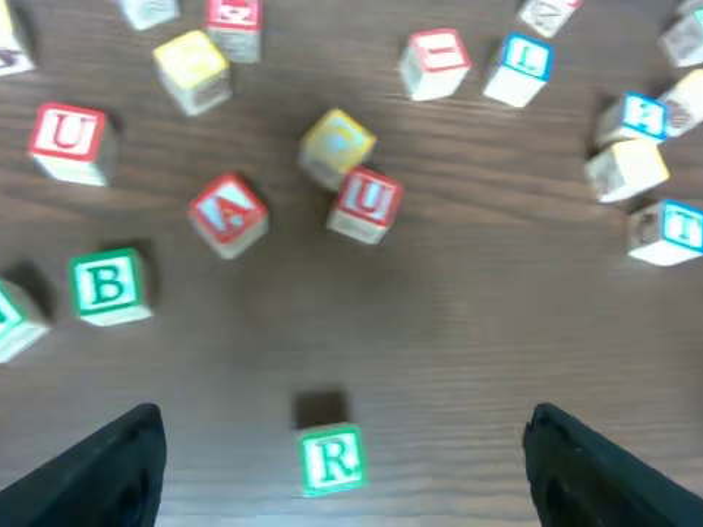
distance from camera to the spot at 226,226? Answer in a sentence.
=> The depth is 0.245 metres.
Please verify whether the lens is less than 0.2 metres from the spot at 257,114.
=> No
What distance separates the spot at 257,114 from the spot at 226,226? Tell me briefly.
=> Around 0.092 metres, point to point.
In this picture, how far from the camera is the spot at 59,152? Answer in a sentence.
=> It's 0.237 metres away.
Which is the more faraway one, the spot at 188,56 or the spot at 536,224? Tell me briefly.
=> The spot at 536,224, by depth.
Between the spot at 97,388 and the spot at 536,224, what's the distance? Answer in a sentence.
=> It comes to 0.281 metres.
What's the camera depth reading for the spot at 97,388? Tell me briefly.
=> Approximately 0.240 metres.
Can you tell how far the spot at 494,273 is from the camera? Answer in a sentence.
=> Its depth is about 0.303 metres.
